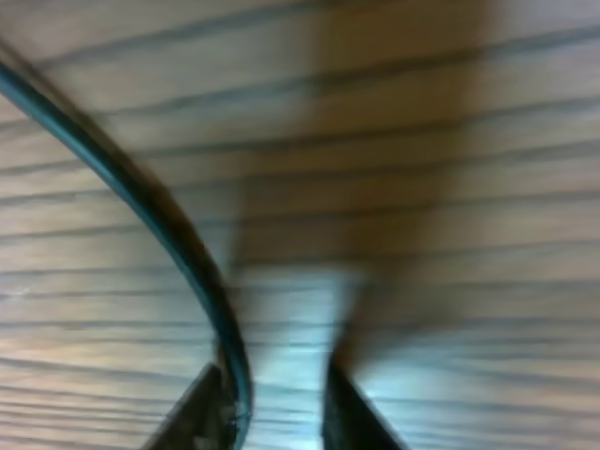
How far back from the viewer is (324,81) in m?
0.067

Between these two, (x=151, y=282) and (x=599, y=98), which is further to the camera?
(x=151, y=282)

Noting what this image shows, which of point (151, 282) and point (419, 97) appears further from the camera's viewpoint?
point (151, 282)

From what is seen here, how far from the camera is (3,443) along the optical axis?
0.399 ft

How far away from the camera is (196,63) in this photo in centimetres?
6.7

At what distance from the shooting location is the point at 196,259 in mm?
84

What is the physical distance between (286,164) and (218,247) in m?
0.022

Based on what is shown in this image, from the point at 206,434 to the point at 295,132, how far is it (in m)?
0.050

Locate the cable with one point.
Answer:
(129, 202)

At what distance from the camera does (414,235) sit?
0.078 metres

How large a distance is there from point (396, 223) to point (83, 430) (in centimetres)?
10.1

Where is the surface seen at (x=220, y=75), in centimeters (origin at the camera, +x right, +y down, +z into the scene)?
(-1.2, -2.3, 6.8)

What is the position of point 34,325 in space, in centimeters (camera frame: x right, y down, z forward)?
(-6.1, 2.3, 9.8)

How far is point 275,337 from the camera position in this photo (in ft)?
0.301

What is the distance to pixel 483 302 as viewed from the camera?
3.25 inches

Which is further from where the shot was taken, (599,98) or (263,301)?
(263,301)

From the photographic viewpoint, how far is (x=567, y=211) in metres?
0.073
